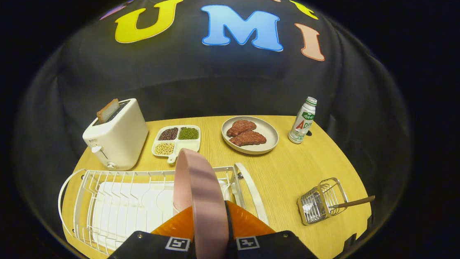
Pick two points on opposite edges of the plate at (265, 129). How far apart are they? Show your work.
Actual size ≈ 20.4 cm
Opposite edges: (221, 128), (278, 142)
Apparent size = √((278 - 221)² + (142 - 128)²) = 59 px
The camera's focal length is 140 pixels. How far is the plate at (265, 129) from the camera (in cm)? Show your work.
Depth = focal length · actual size / apparent size = 140 · 20.4 / 59 = 48.4 cm
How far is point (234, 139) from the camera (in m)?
0.422
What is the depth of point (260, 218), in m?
0.143
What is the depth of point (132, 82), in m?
0.432
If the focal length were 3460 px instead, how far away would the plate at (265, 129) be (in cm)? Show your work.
Depth = focal length · actual size / apparent size = 3460 · 20.4 / 59 = 1196.3 cm
